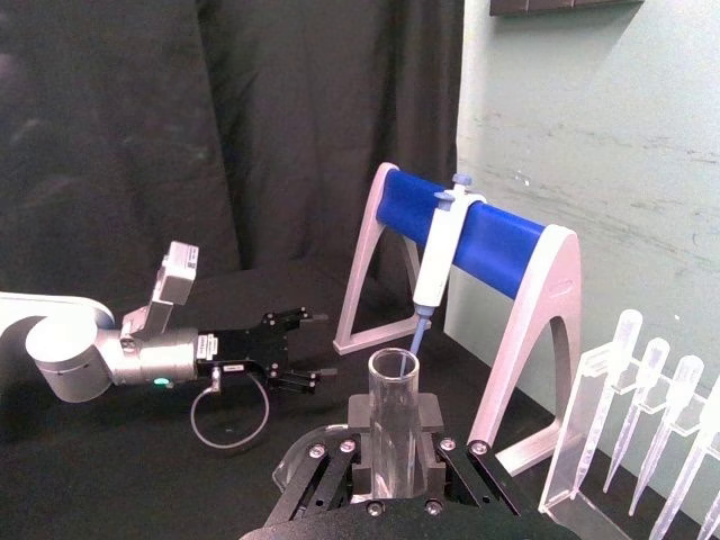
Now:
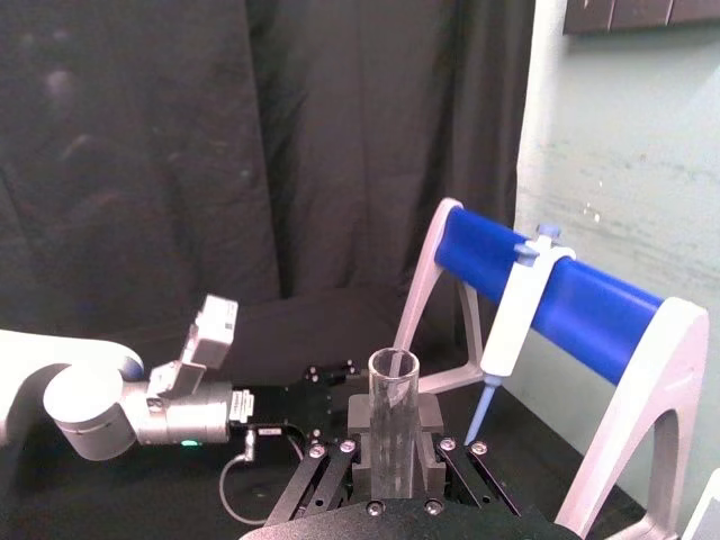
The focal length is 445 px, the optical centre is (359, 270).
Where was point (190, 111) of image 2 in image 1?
[144, 91]
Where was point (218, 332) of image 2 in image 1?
[182, 270]
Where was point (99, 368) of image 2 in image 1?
[73, 319]
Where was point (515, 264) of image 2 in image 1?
[436, 210]
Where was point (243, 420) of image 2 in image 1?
[209, 358]
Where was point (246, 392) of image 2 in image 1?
[211, 335]
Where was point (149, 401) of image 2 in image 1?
[122, 342]
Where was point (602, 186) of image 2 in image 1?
[530, 154]
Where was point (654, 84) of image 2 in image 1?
[567, 60]
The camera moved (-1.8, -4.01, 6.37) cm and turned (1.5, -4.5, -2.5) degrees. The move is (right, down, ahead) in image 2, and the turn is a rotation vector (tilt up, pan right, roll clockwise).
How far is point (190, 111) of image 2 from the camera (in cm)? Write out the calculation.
Same point in image 1: (144, 91)
Lens distortion: small
Corrected for the turn = (144, 91) rotated by (-1.5, 4.5, 2.5) degrees = (195, 102)
Shift in y = 102 - 111 = -9 px, too small to triangulate
Depth by eye ≈ 67.9 cm
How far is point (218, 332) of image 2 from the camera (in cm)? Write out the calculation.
Same point in image 1: (182, 270)
Lens distortion: small
Corrected for the turn = (182, 270) rotated by (-1.5, 4.5, 2.5) degrees = (221, 275)
Shift in y = 275 - 332 = -57 px
Pixels from centre = 275 - 270 = 5 px
Depth = (focal length * move down - pixels from centre * move ahead) / shift = (445 * (-4.01) - 5 * 6.37) / (-57) = (-1784.45 - 31.85) / (-57) = -1816.3 / (-57) = 31.9 cm
